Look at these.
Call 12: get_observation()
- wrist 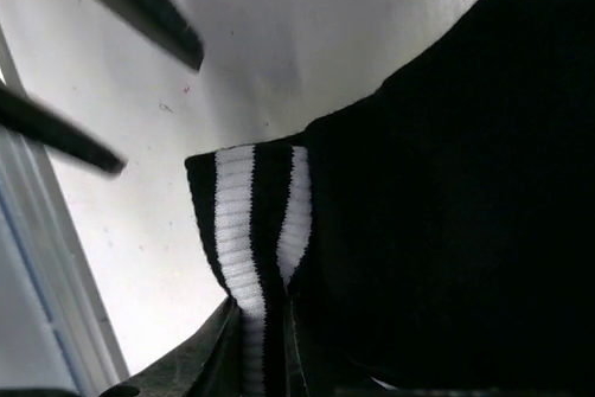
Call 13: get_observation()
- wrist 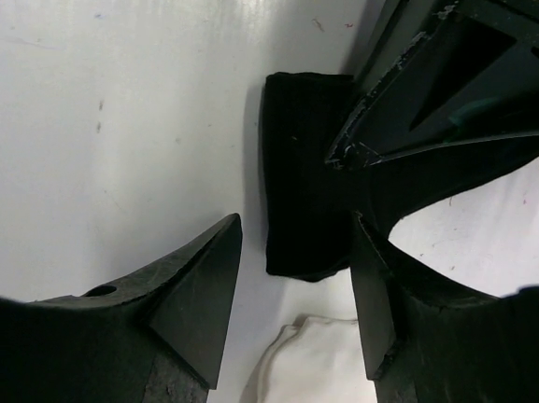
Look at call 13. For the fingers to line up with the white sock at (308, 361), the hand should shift 7 mm to the right.
